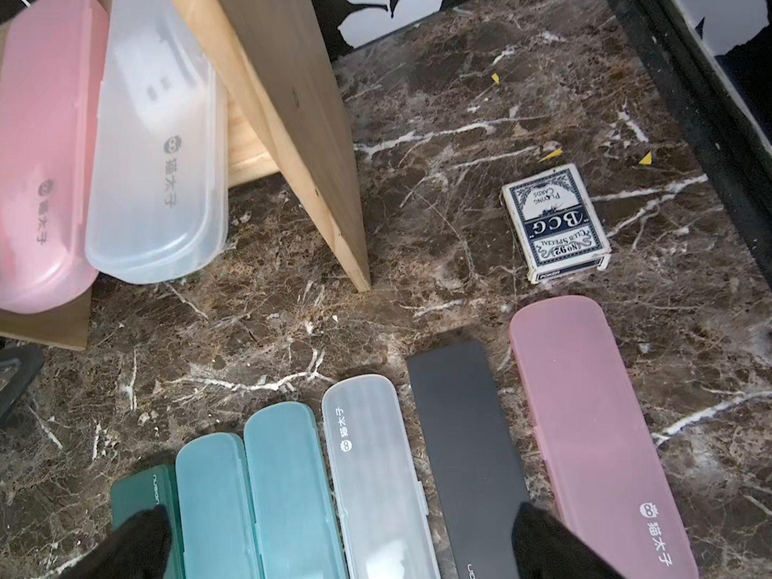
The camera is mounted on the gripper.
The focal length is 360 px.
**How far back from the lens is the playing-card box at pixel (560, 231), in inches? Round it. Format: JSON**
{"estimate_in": 13}

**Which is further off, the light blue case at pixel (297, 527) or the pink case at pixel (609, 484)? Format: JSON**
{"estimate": "light blue case"}

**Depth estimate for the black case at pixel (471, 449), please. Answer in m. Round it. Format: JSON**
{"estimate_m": 0.31}

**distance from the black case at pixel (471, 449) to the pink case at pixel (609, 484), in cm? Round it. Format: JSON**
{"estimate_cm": 10}

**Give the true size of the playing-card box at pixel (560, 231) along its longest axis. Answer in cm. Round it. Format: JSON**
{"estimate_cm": 10}

